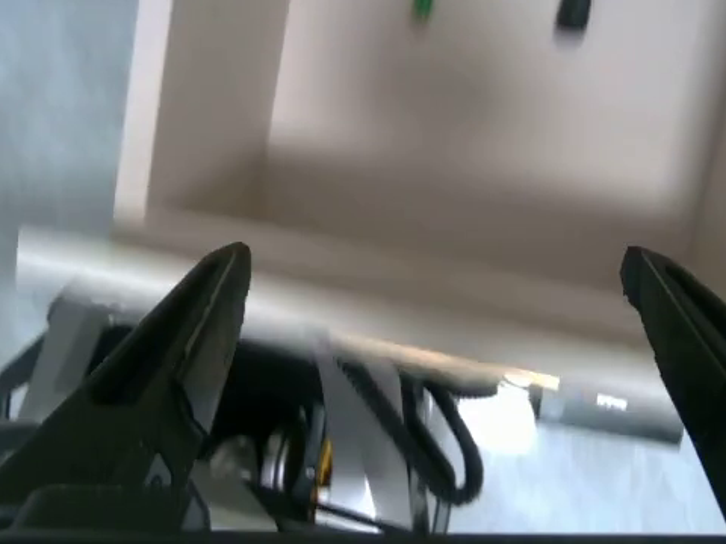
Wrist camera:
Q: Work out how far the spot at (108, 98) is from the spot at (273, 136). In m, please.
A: 0.644 metres
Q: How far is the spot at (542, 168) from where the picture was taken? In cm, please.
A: 37.0 centimetres
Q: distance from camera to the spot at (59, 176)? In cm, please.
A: 91.8 centimetres
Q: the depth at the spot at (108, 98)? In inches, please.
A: 35.3 inches
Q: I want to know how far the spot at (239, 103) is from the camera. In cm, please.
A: 35.8 centimetres
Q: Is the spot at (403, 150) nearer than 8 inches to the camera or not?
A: No
